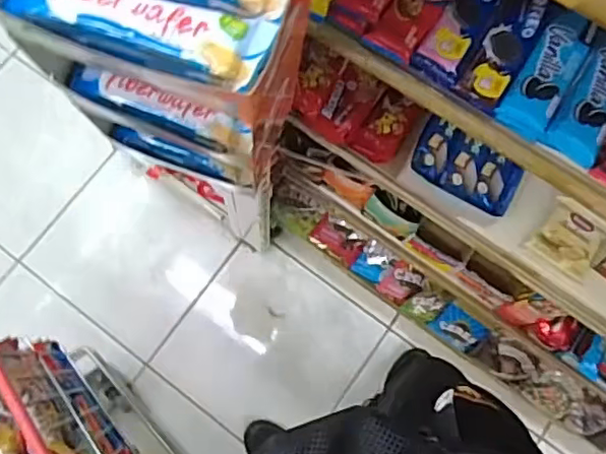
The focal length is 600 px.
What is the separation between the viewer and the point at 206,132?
0.43 meters

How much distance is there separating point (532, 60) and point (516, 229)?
0.27 metres

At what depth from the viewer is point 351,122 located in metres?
0.80

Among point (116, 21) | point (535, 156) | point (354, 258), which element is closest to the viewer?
point (116, 21)

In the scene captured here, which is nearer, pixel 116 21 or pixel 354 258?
pixel 116 21

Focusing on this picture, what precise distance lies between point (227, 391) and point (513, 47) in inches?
40.89

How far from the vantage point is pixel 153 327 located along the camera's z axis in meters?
1.38

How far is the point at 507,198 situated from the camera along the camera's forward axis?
31.80 inches

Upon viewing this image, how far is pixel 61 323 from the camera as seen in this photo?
1.36 meters

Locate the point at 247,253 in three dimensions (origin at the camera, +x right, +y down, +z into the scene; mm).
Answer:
(-132, 62, 1421)

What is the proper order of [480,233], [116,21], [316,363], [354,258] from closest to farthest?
1. [116,21]
2. [480,233]
3. [354,258]
4. [316,363]

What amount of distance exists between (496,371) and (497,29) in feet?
2.59

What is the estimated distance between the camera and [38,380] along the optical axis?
725 mm

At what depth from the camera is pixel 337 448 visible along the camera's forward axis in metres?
0.43

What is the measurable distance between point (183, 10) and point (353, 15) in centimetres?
32.6

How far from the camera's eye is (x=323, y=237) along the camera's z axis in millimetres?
1270

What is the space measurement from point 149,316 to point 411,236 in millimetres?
680

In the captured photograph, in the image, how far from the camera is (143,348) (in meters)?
1.36

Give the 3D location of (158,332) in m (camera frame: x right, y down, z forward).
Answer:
(-0.333, 0.242, 1.381)

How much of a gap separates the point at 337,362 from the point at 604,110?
91.8 centimetres

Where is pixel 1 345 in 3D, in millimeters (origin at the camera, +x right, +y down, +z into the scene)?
(-352, 139, 694)

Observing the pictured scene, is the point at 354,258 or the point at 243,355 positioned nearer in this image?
the point at 354,258
